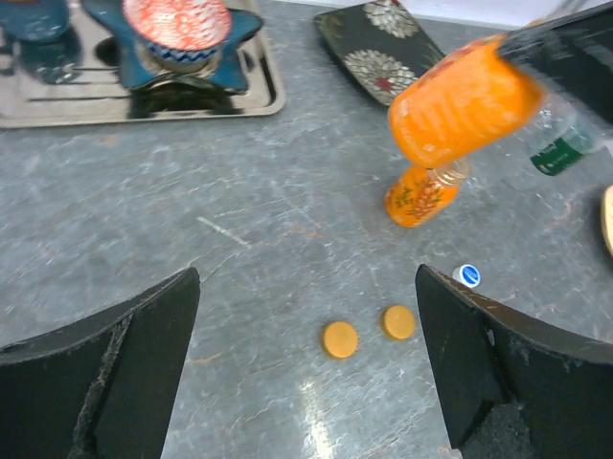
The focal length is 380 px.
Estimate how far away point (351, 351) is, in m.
0.396
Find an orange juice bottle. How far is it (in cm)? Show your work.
Position in the image: (473, 98)
Opposite edges: (396, 141), (519, 71)
Span in pixels = sqrt((519 - 396)^2 + (141 - 71)^2) = 142 px
Actual span ≈ 8.6 cm
Depth = focal length * actual span / span in pixels = 380 * 8.6 / 142 = 23.0 cm
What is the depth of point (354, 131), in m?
0.533
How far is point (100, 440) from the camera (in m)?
0.080
